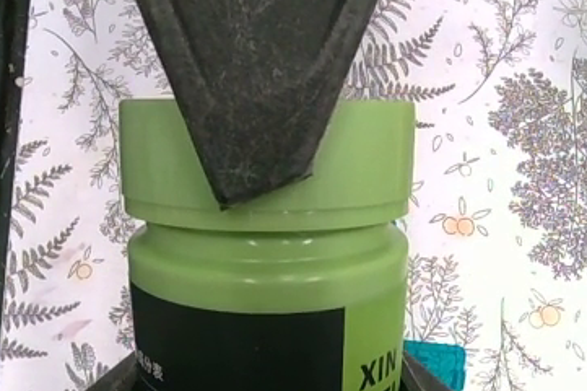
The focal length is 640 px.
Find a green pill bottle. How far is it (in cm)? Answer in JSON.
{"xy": [269, 300], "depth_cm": 9.4}
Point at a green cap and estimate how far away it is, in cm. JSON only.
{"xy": [360, 183], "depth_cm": 9.3}
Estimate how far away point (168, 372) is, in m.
0.103
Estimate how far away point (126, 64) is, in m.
0.342
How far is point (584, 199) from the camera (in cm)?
33.5
